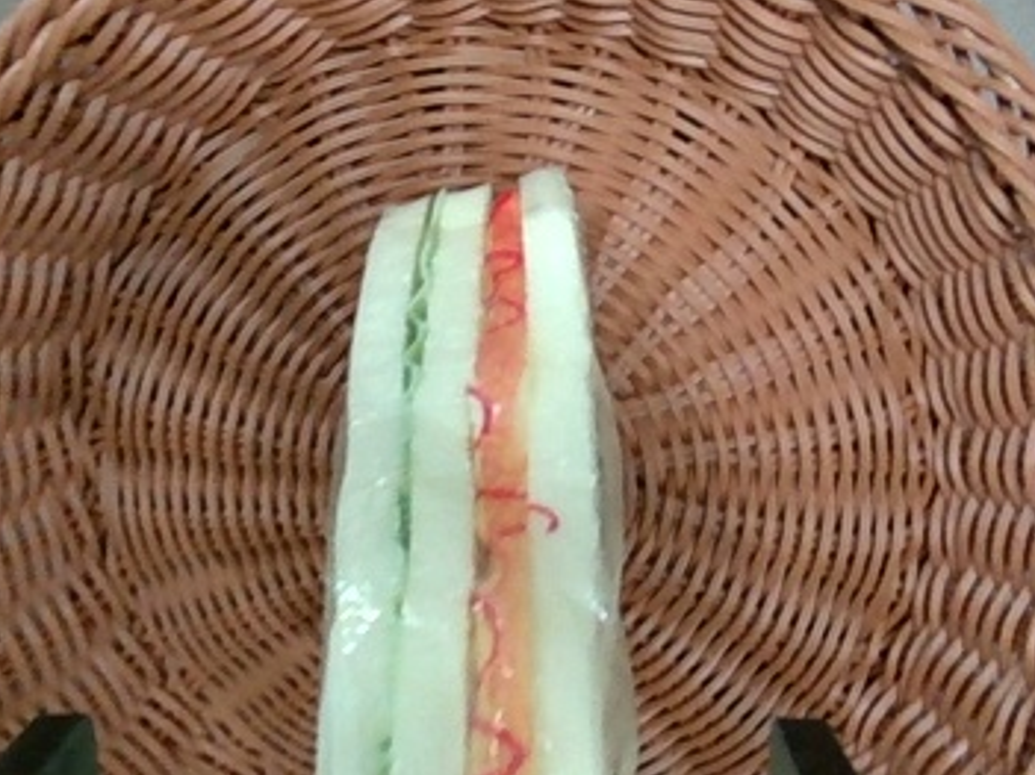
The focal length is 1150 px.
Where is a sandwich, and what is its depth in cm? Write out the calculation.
Pixel: (476, 558)
Endpoints: (328, 574), (620, 574)
Span in pixels = 620 - 328 = 292 px
Physical span: about 5.4 cm
Depth = focal length * physical span / span in pixels = 1150 * 5.4 / 292 = 21.3 cm
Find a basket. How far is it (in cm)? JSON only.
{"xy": [107, 381], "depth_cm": 29.9}
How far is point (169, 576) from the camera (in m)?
0.304
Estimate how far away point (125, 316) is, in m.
0.295
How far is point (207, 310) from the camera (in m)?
0.292
